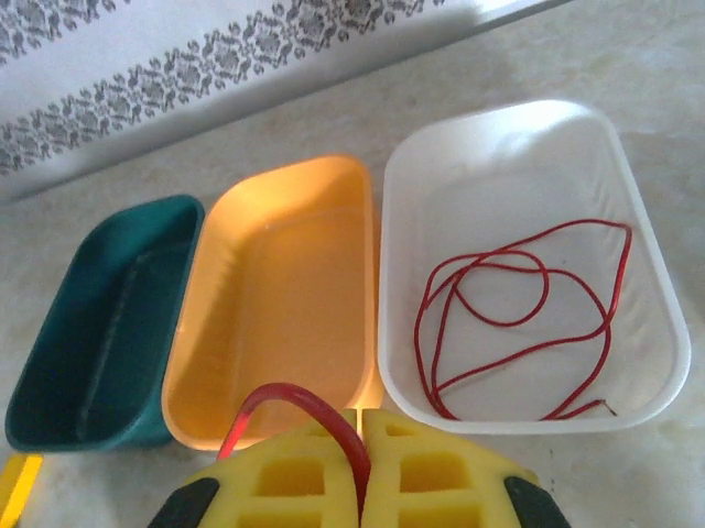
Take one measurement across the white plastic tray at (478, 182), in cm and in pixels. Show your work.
True size ≈ 16.3 cm
Edges: (381, 267), (664, 267)
Size in pixels = 664 - 381 = 283 px
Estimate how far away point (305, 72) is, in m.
0.565
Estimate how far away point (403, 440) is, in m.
0.076
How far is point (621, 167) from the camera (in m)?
0.273
